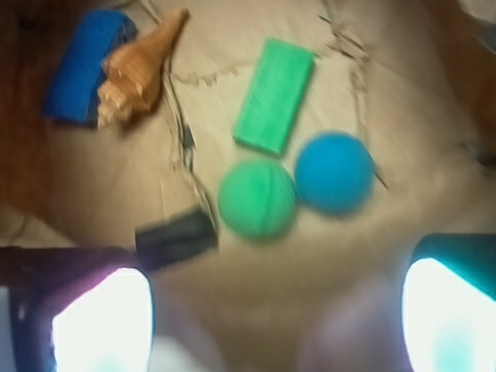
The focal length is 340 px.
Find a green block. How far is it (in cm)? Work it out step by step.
Pixel: (283, 72)
Opposite edges: (256, 147), (292, 45)
Span in the image = sqrt((292 - 256)**2 + (147 - 45)**2) = 108 px
Real span ~ 6.4 cm
Depth = focal length * real span / span in the image = 340 * 6.4 / 108 = 20.1 cm
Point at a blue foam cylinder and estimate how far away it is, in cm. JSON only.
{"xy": [102, 32], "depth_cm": 20.3}
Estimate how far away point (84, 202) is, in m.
0.20
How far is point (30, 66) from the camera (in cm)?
21.0
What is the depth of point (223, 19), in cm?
21.3
